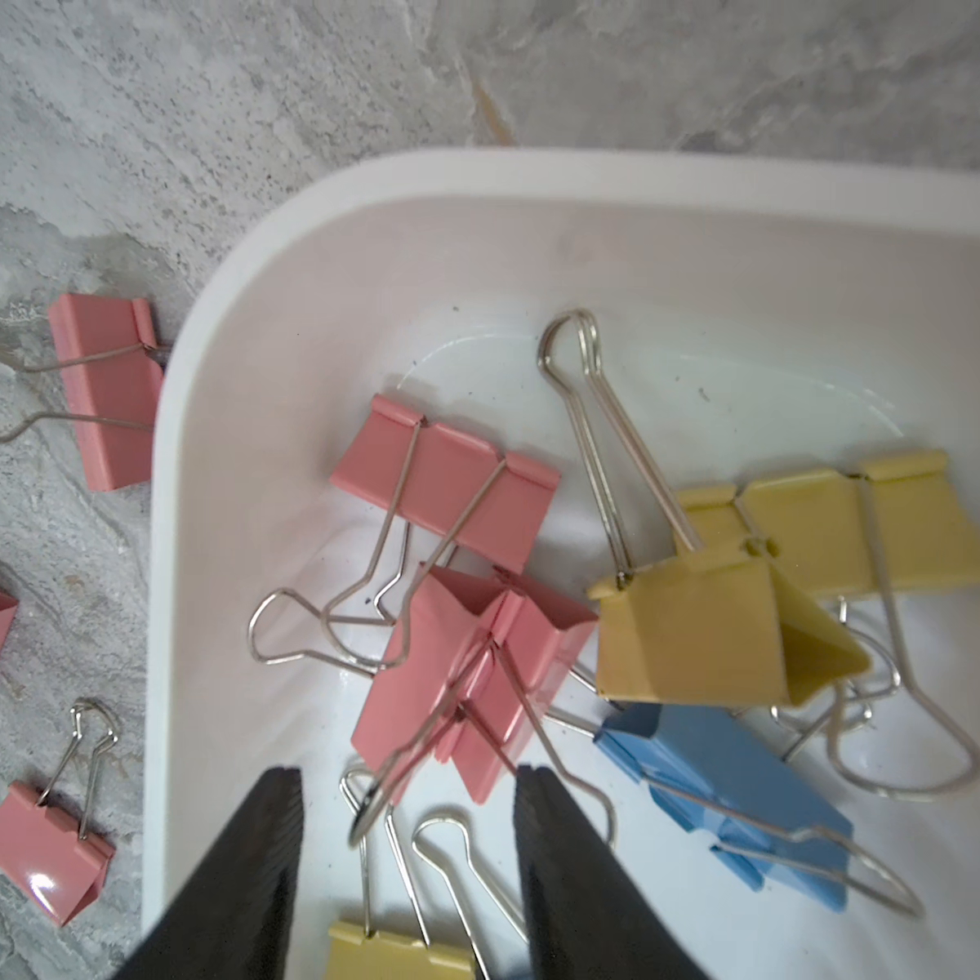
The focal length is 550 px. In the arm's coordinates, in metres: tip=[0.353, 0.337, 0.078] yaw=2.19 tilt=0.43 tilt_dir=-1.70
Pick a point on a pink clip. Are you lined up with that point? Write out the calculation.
Pink clip: at (474, 671)
Where the gripper would land: (461, 695)
Error right in the image ≈ 0.002 m
Error up in the image ≈ 0.005 m
Image right, in the arm's axes = (cos(yaw), sin(yaw)) = (cos(2.19), sin(2.19)) = (-0.580, 0.814)
Image up, in the arm's axes = (-sin(yaw), cos(yaw)) = (-0.814, -0.580)
Move = error right × image right + error up × image up = 0.002 × (-0.580, 0.814) + 0.005 × (-0.814, -0.580) = (-0.005, -0.001) m
Goal = tip + move = (0.353, 0.337) + (-0.005, -0.001) = (0.348, 0.336) m
Distance to move = √((-0.005)² + (-0.001)²) = 0.005 m
Lined up (within 0.02 m)? 0.005 < 0.02, so yes
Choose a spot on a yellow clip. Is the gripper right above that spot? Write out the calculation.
Yellow clip: at (705, 627)
Where the gripper would land: (461, 695)
Error right in the image ≈ 0.048 m
Error up in the image ≈ 0.024 m
Image right, in the arm's axes = (cos(yaw), sin(yaw)) = (cos(2.19), sin(2.19)) = (-0.580, 0.814)
Image up, in the arm's axes = (-sin(yaw), cos(yaw)) = (-0.814, -0.580)
Move = error right × image right + error up × image up = 0.048 × (-0.580, 0.814) + 0.024 × (-0.814, -0.580) = (-0.047, 0.025) m
Goal = tip + move = (0.353, 0.337) + (-0.047, 0.025) = (0.306, 0.362) m
Distance to move = √((-0.047)² + 0.025²) = 0.053 m
Lined up (within 0.02 m)? 0.053 ≥ 0.02, so no
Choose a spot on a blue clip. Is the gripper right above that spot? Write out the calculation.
Blue clip: at (720, 782)
Where the gripper would land: (461, 695)
Error right in the image ≈ 0.057 m
Error up in the image ≈ -0.016 m
Image right, in the arm's axes = (cos(yaw), sin(yaw)) = (cos(2.19), sin(2.19)) = (-0.580, 0.814)
Image up, in the arm's axes = (-sin(yaw), cos(yaw)) = (-0.814, -0.580)
Move = error right × image right + error up × image up = 0.057 × (-0.580, 0.814) + (-0.016) × (-0.814, -0.580) = (-0.020, 0.056) m
Goal = tip + move = (0.353, 0.337) + (-0.020, 0.056) = (0.333, 0.393) m
Distance to move = √((-0.020)² + 0.056²) = 0.059 m
Lined up (within 0.02 m)? 0.059 ≥ 0.02, so no
